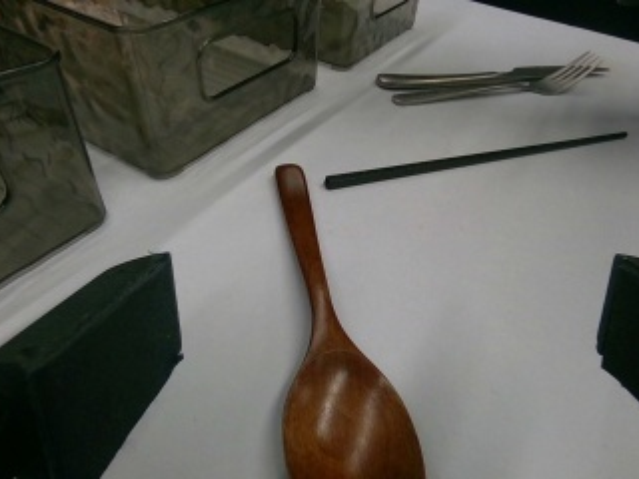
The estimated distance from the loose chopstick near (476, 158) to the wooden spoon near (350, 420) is 0.193m.
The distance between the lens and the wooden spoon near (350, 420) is 0.133m.
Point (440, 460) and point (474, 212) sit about 0.136m from each other.
